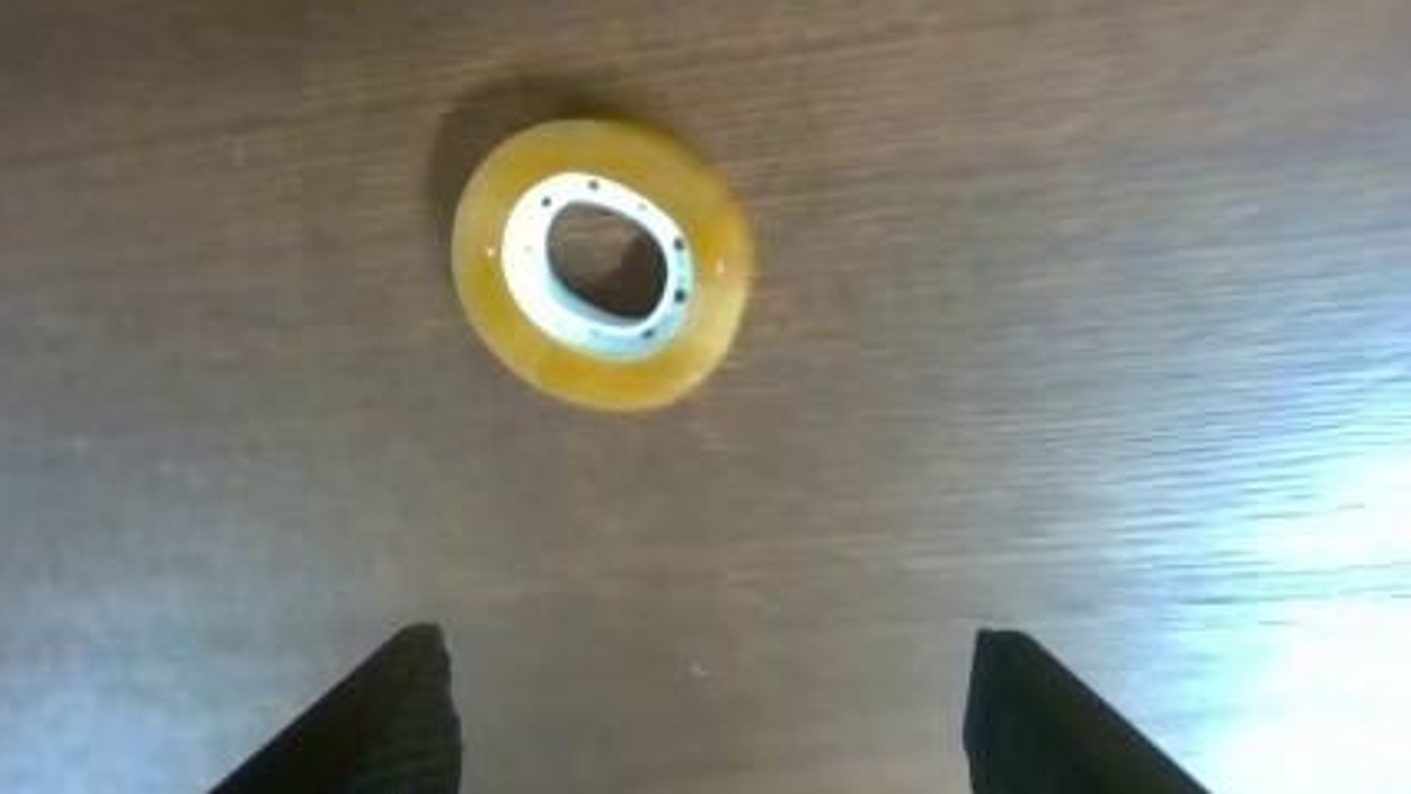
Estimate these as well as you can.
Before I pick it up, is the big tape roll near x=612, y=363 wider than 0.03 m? Yes
